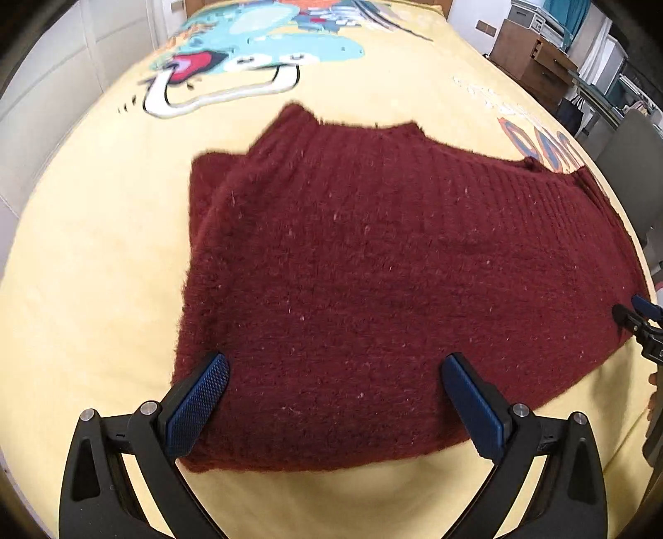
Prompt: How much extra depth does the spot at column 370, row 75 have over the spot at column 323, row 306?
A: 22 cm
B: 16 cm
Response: B

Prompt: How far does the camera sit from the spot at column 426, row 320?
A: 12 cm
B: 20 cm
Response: A

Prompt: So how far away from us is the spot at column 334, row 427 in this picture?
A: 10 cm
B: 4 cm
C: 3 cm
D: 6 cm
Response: A

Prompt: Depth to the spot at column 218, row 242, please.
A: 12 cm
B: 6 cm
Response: A

